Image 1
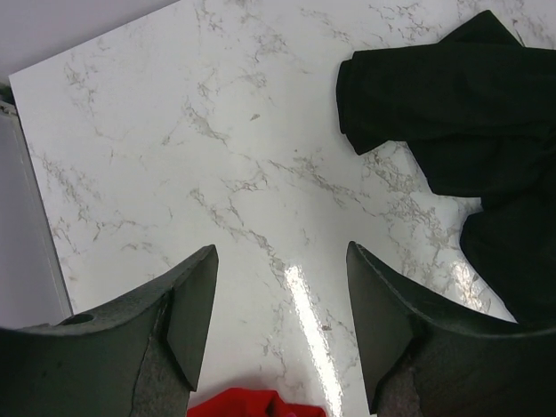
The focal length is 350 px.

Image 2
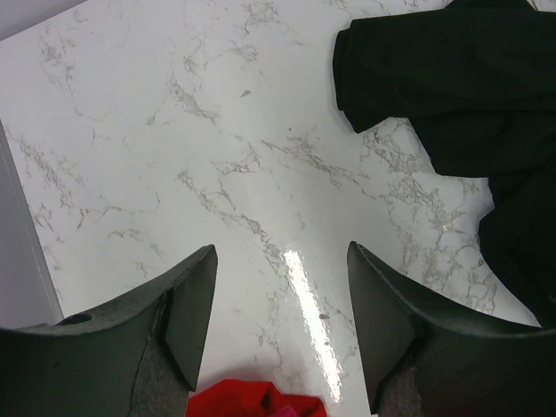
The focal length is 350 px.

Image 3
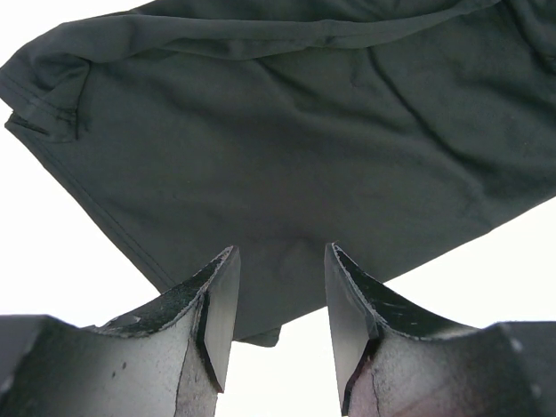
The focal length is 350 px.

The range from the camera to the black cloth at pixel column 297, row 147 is 273 mm.
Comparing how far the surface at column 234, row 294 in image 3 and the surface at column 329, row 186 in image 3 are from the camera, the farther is the surface at column 329, row 186 in image 3.
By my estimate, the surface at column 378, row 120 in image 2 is 342 mm from the camera.
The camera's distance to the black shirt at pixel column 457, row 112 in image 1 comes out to 345 mm.
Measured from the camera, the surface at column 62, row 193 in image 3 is 289 mm away.
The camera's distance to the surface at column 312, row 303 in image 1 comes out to 384 mm.
